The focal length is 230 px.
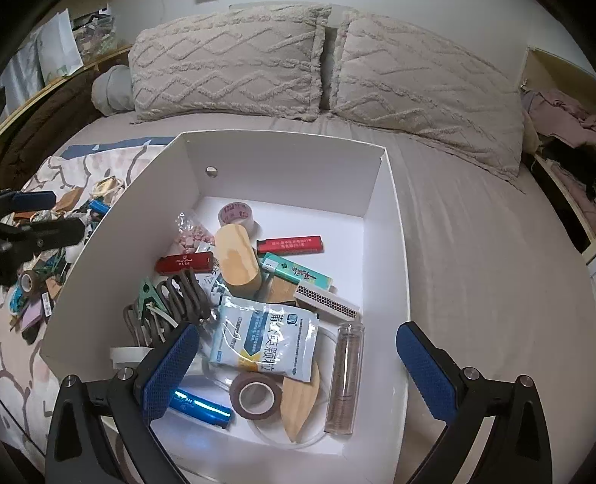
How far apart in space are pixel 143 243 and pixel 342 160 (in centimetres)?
25.0

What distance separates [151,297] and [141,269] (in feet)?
0.216

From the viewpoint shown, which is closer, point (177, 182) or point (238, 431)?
point (238, 431)

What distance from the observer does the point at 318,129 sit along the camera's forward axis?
1.777ft

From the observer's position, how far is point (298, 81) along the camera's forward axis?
535mm

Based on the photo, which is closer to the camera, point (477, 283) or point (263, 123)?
point (477, 283)

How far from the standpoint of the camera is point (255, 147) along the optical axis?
10.63 inches

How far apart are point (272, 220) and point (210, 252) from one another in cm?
9.9

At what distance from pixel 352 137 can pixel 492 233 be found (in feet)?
1.273

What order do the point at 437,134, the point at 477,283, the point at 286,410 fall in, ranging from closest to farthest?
the point at 286,410, the point at 477,283, the point at 437,134

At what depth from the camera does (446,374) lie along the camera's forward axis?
59 mm

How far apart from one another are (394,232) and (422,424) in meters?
0.206

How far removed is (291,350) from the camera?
17.9 centimetres

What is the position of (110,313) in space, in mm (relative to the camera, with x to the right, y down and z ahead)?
(-192, 69, 172)

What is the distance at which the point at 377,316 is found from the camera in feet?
0.586

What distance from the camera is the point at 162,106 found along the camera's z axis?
1.872 feet

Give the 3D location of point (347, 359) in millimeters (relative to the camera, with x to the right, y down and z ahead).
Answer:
(44, 103, 185)

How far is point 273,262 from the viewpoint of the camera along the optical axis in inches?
9.97

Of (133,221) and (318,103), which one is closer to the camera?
(133,221)

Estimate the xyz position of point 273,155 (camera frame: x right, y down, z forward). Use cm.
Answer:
(-3.0, -10.7, 27.5)

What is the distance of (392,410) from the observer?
0.095 meters

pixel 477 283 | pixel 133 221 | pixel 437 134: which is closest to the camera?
pixel 133 221

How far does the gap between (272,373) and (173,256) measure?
18.1cm
